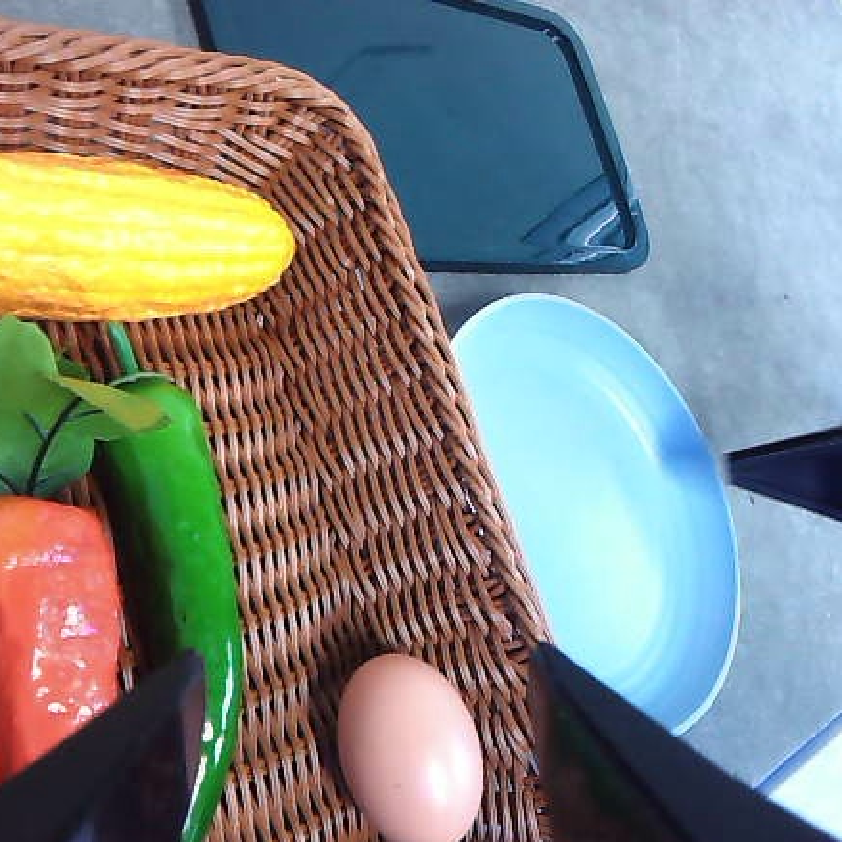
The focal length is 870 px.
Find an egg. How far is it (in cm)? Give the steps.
Location: (407, 739)
Endpoints: (346, 775), (474, 732)
Size in the image = √((474 - 346)² + (775 - 732)²) = 135 px
Physical size ≈ 4.1 cm
Depth = focal length · physical size / size in the image = 870 · 4.1 / 135 = 26.4 cm
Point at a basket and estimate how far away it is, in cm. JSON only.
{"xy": [365, 513], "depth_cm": 30.6}
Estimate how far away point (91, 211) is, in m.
0.237
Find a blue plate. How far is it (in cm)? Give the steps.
Location: (605, 465)
Endpoints: (543, 297), (696, 719)
Size in the image = √((696 - 543)² + (719 - 297)²) = 449 px
Physical size ≈ 20.5 cm
Depth = focal length · physical size / size in the image = 870 · 20.5 / 449 = 39.7 cm
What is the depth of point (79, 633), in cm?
21.3
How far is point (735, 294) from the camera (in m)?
0.578
